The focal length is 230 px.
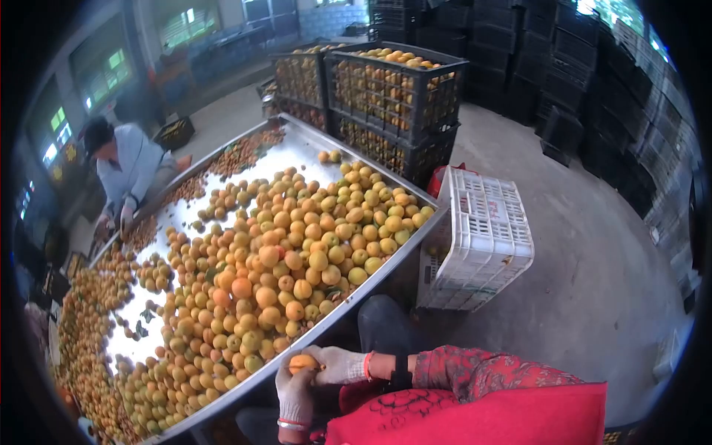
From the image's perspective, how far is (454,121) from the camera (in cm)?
86.1

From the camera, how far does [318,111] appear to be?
1013mm

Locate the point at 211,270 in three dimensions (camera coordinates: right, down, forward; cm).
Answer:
(-45.4, 15.9, 57.7)

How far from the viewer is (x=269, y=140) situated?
1.034m

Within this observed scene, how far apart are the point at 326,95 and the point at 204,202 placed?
700 mm

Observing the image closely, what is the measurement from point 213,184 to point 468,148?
179.5cm

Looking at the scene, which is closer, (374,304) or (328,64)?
(374,304)

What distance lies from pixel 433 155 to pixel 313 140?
550 millimetres

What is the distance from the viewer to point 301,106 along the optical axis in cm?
107.4

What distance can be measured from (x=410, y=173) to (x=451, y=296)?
50.4 cm

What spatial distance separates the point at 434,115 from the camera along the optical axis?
0.711 meters

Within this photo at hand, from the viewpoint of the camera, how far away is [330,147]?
94.5cm

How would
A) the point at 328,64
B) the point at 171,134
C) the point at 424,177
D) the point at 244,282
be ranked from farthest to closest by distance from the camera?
1. the point at 171,134
2. the point at 424,177
3. the point at 328,64
4. the point at 244,282

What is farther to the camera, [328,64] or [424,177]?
[424,177]

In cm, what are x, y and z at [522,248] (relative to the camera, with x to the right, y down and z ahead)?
(46.6, 8.4, 53.1)

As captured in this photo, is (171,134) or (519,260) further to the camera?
(171,134)

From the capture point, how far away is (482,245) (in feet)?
1.777

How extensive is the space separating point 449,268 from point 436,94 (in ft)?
1.788

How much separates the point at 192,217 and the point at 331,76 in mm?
812

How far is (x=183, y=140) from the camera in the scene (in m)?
1.712

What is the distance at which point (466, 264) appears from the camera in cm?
59.5

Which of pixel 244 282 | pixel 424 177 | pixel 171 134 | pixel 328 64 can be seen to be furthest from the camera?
pixel 171 134

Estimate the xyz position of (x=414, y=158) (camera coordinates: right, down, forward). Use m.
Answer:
(0.196, -0.220, 0.795)
